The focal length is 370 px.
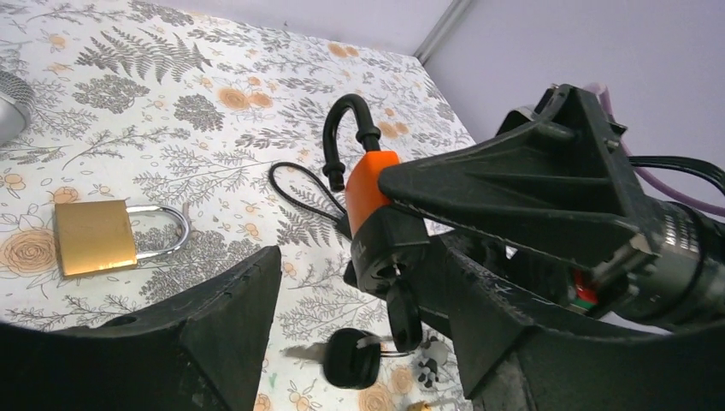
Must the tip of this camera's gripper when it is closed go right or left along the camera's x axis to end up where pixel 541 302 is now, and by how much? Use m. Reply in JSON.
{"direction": "right", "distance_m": 0.046}

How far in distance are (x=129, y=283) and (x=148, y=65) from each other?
28.8 centimetres

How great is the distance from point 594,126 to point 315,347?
30.9cm

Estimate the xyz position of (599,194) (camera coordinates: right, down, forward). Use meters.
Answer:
(0.081, -0.005, 0.125)

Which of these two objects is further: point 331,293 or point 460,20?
point 460,20

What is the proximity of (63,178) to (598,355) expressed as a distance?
1.369ft

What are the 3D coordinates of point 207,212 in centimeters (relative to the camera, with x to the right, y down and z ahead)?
(-16.5, 0.4, 38.4)

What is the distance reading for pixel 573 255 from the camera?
118 millimetres

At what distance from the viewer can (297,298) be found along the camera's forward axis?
38.3cm

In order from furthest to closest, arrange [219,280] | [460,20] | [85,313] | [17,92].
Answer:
[460,20] → [17,92] → [85,313] → [219,280]

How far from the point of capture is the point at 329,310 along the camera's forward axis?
394mm

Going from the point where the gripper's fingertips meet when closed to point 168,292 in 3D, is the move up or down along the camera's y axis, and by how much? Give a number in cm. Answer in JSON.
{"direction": "down", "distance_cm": 5.5}

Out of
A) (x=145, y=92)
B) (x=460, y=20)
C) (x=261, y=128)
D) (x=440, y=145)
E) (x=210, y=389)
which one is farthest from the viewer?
(x=460, y=20)

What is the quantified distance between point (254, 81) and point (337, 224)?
0.255 metres

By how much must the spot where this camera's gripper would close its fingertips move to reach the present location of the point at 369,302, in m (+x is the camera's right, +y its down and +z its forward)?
(0.009, 0.089, 0.276)

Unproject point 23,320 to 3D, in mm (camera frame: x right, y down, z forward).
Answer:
(-247, 81, 264)

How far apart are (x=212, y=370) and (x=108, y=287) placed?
28.2 centimetres

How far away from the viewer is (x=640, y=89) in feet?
1.937

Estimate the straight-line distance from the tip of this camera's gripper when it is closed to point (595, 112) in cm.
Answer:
12.0

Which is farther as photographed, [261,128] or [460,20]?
[460,20]

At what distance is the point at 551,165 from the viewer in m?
0.150

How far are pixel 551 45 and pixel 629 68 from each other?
0.467 ft

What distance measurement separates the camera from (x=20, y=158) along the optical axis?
0.321 meters

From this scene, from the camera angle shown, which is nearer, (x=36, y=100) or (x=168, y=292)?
(x=168, y=292)

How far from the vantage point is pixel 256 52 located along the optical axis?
57.7cm

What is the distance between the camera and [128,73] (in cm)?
43.1

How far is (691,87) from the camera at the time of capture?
21.44 inches
